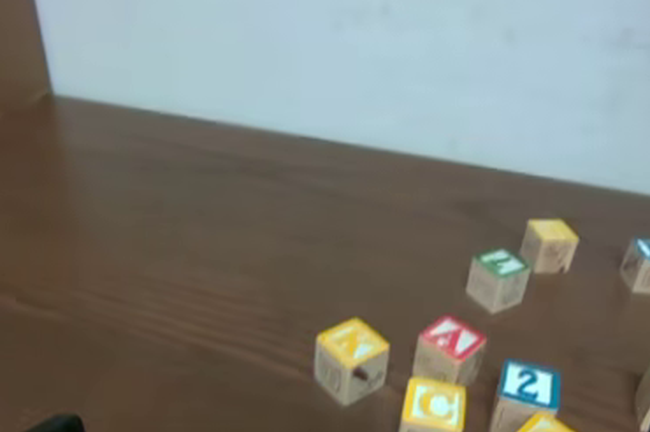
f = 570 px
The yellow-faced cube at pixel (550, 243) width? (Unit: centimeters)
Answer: Approx. 3.9 cm.
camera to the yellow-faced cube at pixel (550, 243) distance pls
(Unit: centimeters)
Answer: Approx. 42.9 cm.
